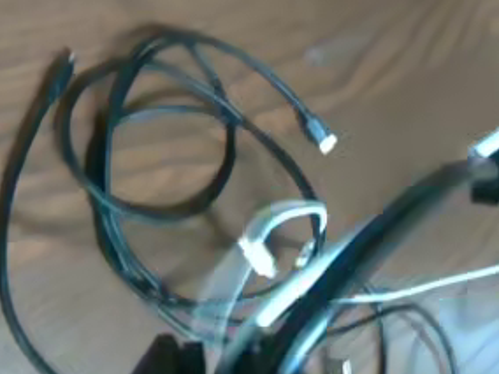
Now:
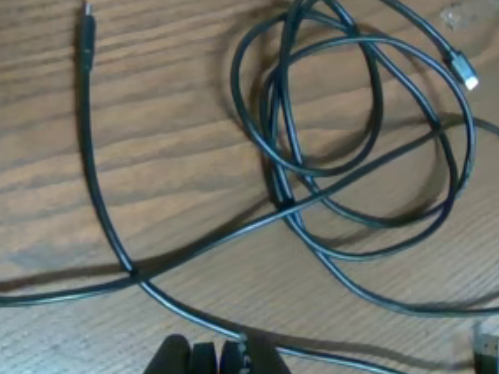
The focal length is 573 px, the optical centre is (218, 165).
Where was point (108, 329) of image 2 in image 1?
out of view
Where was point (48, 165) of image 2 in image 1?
out of view
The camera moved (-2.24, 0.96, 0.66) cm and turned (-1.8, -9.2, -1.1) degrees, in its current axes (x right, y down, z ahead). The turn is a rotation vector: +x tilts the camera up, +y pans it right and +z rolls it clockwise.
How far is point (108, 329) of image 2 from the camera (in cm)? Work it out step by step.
Same point in image 1: out of view, so can't triangulate
Depth ≈ 25.9 cm
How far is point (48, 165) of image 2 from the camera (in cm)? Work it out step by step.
Same point in image 1: out of view, so can't triangulate
Depth ≈ 25.6 cm
